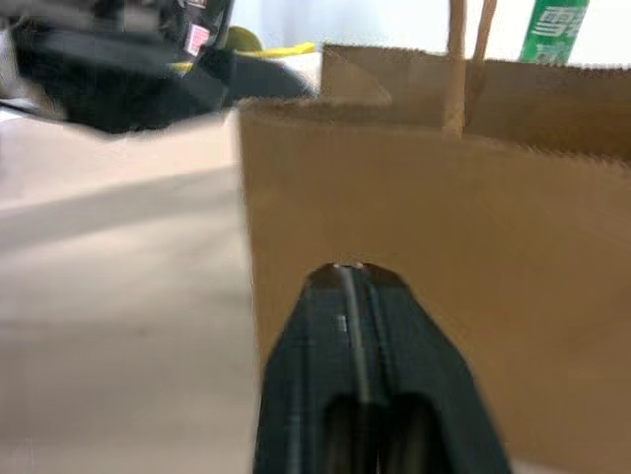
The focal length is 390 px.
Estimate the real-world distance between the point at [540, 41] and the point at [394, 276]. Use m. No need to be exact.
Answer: 0.52
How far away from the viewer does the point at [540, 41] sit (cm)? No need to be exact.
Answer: 46
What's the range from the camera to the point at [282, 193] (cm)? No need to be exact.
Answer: 10
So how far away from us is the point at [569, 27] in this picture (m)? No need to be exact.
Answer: 0.44
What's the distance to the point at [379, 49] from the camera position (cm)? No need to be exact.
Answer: 16
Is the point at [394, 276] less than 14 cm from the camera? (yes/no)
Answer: Yes
